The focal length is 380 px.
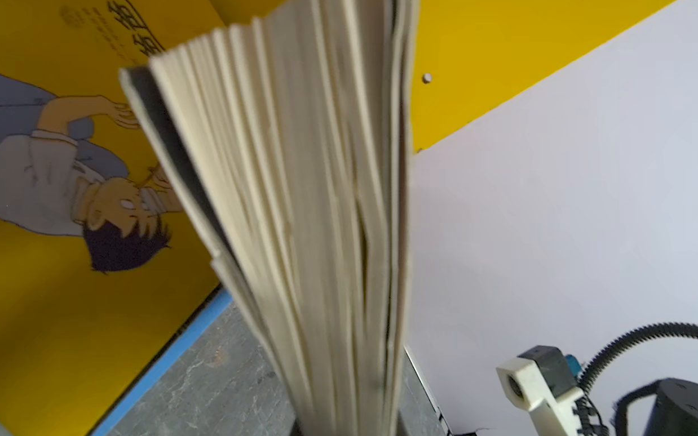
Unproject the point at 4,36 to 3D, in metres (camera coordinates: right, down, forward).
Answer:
(-0.127, -0.062, 0.135)

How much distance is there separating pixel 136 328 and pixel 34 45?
0.360 ft

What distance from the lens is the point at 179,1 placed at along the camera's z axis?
214mm

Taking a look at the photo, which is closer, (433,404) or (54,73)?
(54,73)

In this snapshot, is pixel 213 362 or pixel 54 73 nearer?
pixel 54 73

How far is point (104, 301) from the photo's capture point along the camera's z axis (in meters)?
0.137

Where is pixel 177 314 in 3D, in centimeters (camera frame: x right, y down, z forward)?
(-7.2, 3.8, 15.8)

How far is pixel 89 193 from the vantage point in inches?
5.70

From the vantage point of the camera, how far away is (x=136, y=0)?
19.0cm

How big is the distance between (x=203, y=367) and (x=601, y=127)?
52.0 centimetres

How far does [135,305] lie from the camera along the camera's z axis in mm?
146

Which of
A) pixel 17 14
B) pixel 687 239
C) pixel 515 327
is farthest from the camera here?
pixel 515 327

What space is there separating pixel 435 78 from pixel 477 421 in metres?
0.629

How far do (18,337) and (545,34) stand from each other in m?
0.243

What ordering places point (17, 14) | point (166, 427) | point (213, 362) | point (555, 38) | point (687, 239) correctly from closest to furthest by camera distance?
point (17, 14), point (555, 38), point (166, 427), point (213, 362), point (687, 239)

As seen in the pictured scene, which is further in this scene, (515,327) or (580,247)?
(515,327)

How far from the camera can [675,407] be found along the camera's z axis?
0.274 metres

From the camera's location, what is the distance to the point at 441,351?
0.644m

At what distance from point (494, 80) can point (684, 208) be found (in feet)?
1.443

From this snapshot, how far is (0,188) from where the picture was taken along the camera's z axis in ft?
0.400

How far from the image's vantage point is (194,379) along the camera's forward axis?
12.85 inches

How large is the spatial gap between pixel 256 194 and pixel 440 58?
179 millimetres

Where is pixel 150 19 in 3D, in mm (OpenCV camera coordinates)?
(-104, -96, 193)
